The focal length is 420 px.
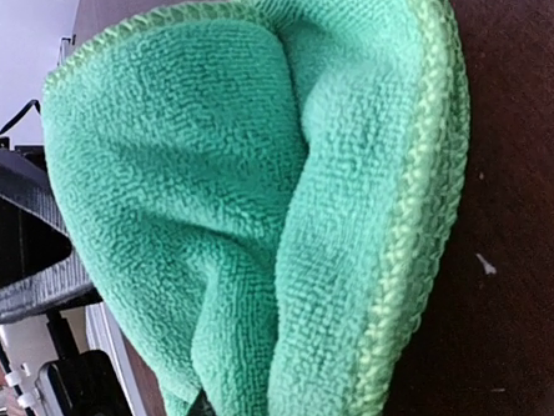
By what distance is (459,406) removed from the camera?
85 mm

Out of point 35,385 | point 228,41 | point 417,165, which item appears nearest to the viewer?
point 417,165

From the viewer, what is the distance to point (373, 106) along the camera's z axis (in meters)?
0.069

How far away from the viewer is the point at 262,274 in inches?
3.33

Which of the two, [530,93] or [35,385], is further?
[35,385]

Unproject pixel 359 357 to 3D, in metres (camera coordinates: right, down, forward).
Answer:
(0.013, 0.024, 0.063)

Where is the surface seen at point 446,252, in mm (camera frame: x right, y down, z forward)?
(37, 10, 88)

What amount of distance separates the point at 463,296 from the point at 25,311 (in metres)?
0.128

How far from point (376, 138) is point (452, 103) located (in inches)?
0.62

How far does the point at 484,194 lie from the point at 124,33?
83mm

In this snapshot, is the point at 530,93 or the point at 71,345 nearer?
the point at 530,93

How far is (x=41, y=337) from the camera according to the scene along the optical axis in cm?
16.3

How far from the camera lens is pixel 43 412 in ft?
0.523

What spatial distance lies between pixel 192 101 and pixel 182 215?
0.023 metres

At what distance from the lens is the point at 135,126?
0.275ft

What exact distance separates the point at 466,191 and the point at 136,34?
0.253ft

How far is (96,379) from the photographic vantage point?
17.1cm

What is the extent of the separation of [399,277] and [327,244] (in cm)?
1.4

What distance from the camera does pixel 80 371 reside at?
0.167m

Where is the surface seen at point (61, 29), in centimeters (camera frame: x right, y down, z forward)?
(-31.8, -25.6, 52.7)

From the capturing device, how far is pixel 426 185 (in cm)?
6.5

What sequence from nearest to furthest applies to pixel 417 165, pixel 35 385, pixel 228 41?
pixel 417 165, pixel 228 41, pixel 35 385

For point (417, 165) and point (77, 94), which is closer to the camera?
point (417, 165)
